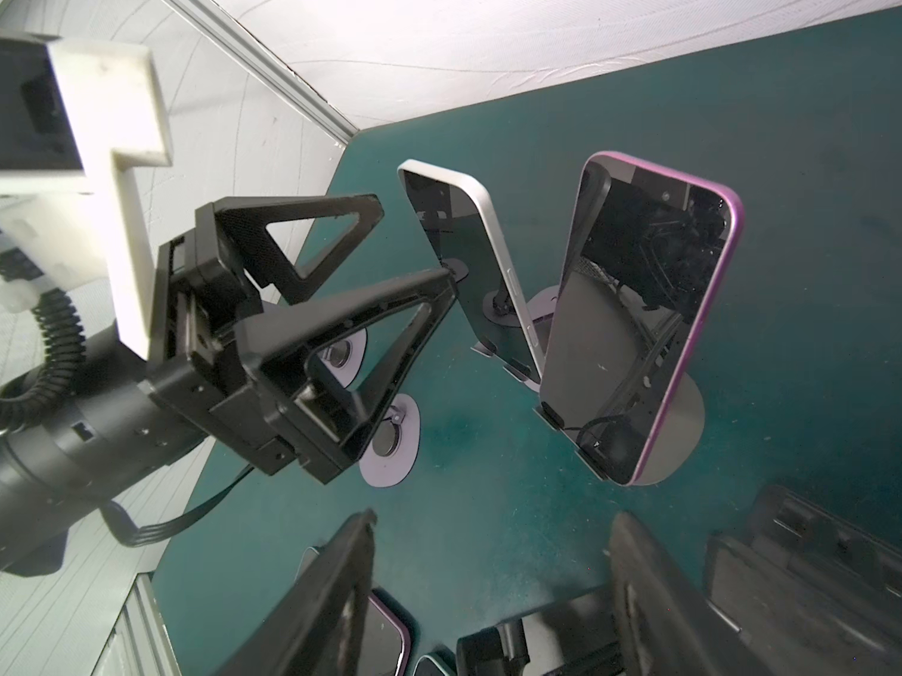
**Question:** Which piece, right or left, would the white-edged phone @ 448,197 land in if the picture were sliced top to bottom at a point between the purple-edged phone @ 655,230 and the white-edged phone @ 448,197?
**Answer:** left

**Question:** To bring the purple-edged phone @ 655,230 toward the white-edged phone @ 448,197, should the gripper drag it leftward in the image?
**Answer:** yes

